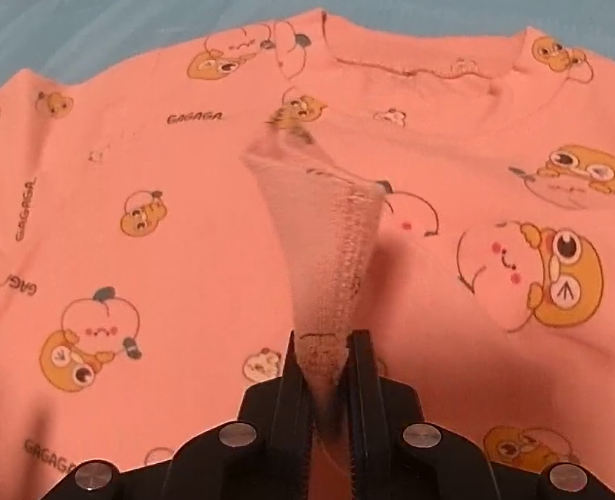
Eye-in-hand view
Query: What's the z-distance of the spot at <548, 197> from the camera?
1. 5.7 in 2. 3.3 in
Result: 1. 5.7 in
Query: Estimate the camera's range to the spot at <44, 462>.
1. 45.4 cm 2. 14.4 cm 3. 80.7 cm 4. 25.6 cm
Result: 2. 14.4 cm
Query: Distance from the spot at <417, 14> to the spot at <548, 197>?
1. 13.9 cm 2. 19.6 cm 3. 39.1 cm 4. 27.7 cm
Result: 1. 13.9 cm
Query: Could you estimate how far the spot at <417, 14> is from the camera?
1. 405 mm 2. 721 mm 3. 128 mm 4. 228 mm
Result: 4. 228 mm
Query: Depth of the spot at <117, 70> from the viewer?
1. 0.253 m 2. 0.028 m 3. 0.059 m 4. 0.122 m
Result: 1. 0.253 m
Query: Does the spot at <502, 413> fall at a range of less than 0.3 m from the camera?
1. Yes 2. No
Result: 1. Yes
